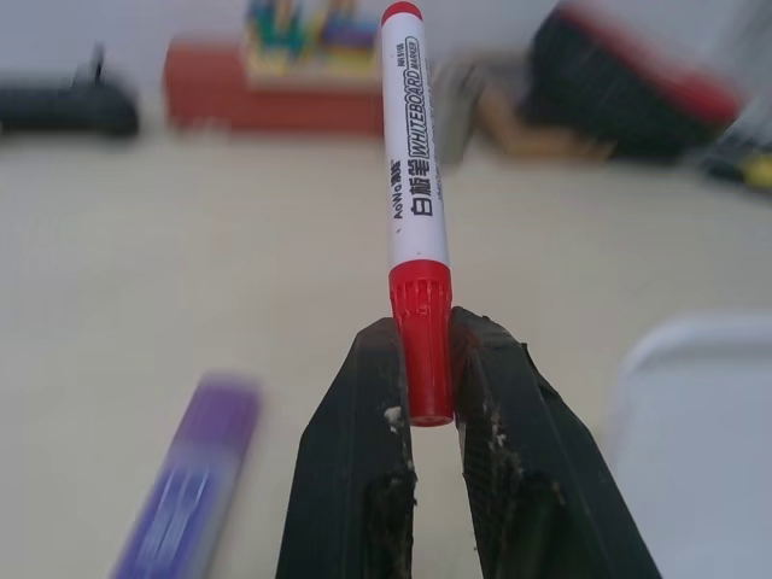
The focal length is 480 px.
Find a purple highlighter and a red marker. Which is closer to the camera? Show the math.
Purple highlighter: at (173, 542), depth ≈ 13.8 cm
Red marker: at (419, 278), depth ≈ 10.0 cm
Depths: 10.0 < 13.8
Answer: red marker
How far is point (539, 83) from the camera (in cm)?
46.4
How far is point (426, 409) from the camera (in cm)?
8.7
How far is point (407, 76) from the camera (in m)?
0.13
